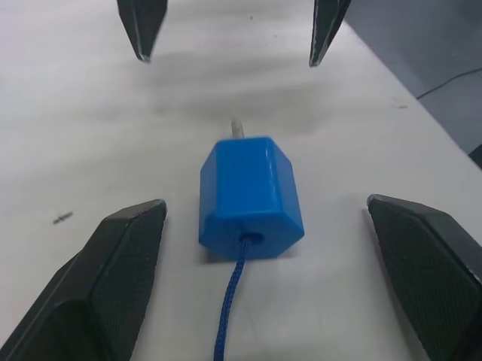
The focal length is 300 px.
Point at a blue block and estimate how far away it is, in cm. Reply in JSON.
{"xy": [248, 197], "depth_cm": 8.2}
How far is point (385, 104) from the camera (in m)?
0.146
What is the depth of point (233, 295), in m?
0.092
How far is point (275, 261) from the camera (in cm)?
9.9
